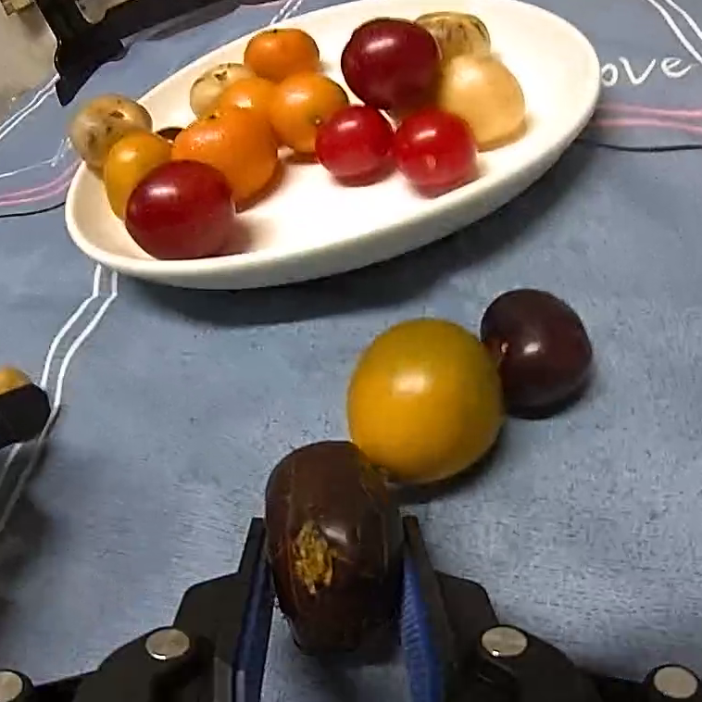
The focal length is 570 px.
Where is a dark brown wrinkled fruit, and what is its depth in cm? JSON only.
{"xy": [332, 516], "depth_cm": 10.4}
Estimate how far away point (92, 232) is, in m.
0.225
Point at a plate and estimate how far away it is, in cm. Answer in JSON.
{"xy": [564, 73], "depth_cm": 20.5}
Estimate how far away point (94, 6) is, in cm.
105.7
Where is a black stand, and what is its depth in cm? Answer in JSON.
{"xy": [85, 43], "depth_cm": 51.2}
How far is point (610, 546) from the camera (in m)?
0.119
